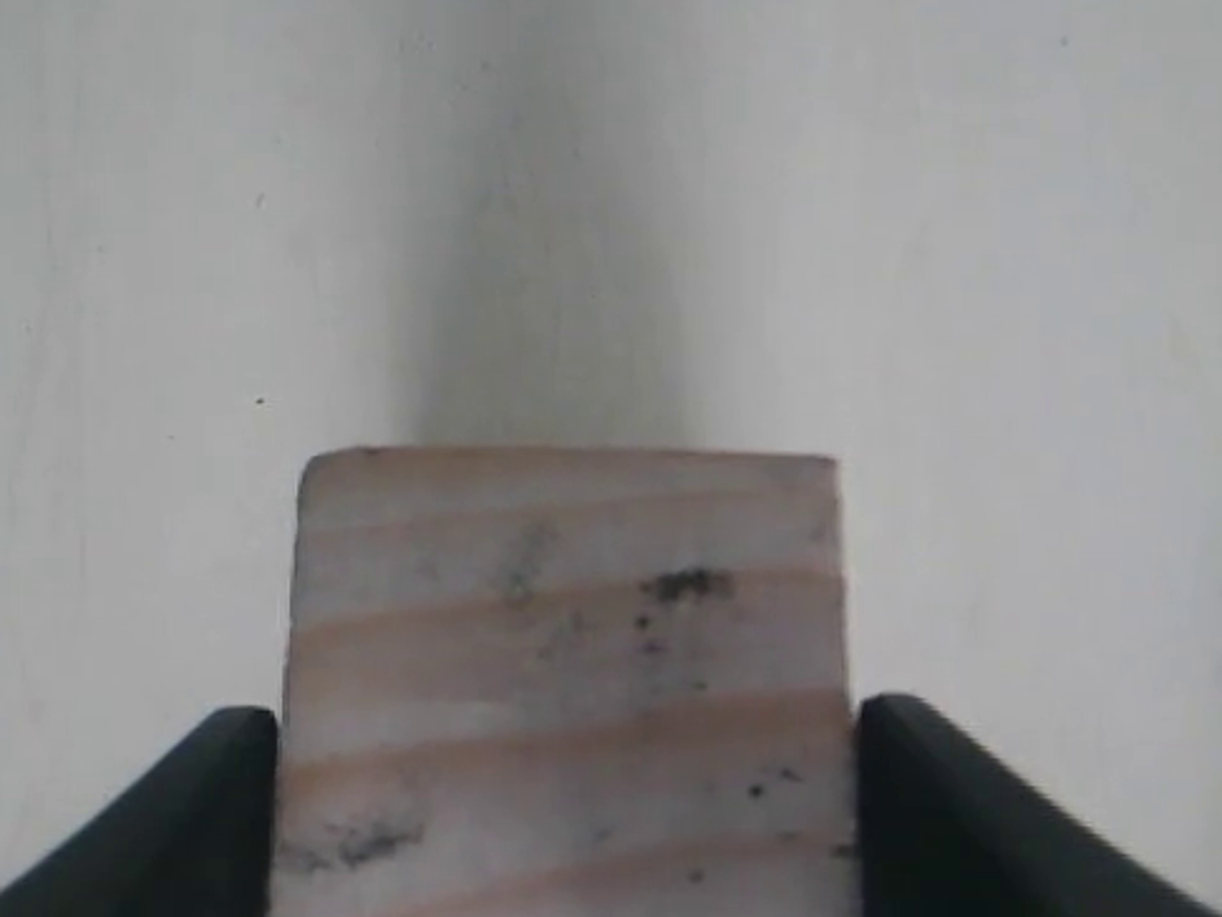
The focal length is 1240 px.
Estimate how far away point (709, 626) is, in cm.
10.7
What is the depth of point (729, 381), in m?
0.32
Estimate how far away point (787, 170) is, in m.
0.33
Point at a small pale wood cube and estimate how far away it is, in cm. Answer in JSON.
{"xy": [565, 809], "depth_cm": 10.3}
